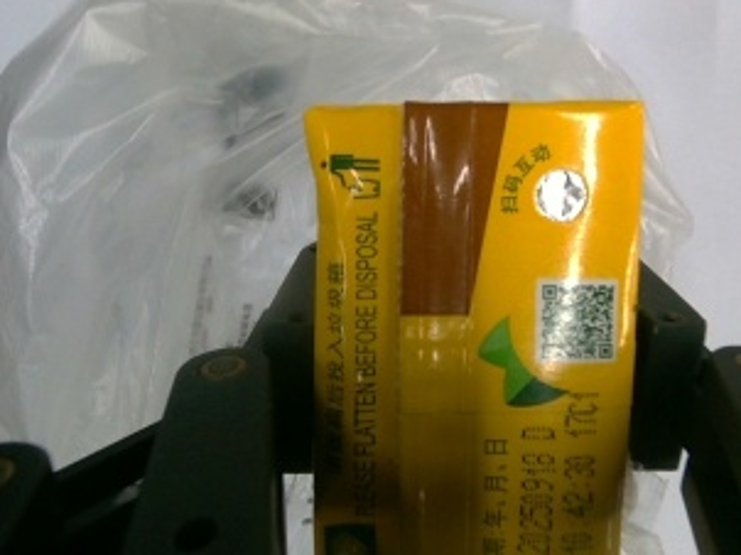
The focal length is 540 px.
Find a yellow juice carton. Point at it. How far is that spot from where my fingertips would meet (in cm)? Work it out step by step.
Where the fingertips would meet: pixel (473, 291), depth ≈ 11.2 cm
Yellow juice carton: pixel (479, 192), depth ≈ 6.6 cm
Ahead = object depth - fingertip depth = 6.6 - 11.2 = -4.6 cm
Right of the fingertips ≈ -0.3 cm
Down from the fingertips ≈ -1.5 cm
Distance = sqrt(ahead^2 + right^2 + down^2) = sqrt((-4.6)^2 + (-0.3)^2 + (-1.5)^2) = 4.8 cm
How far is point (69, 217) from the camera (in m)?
0.167
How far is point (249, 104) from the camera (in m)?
0.193
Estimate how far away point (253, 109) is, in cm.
19.6
